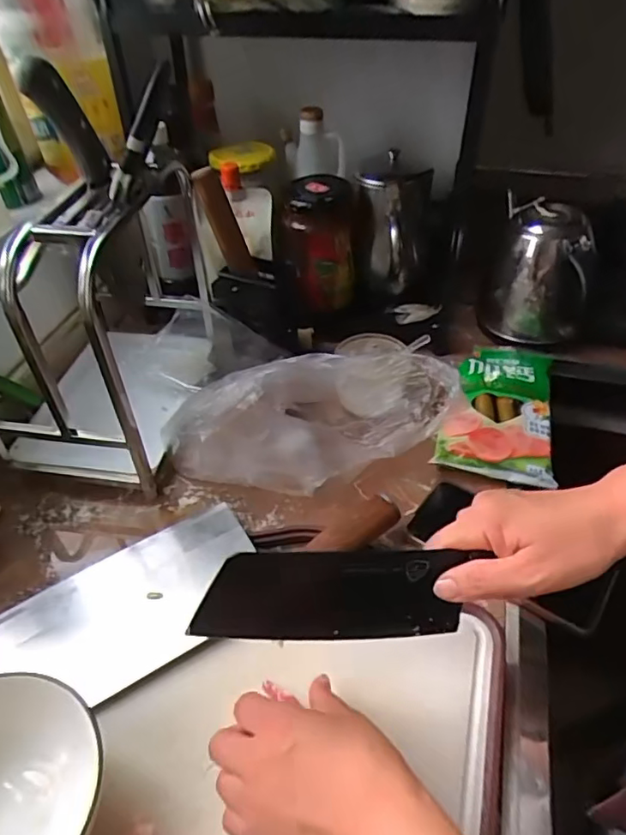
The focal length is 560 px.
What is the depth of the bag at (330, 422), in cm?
52.6
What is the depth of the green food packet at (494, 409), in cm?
60.0
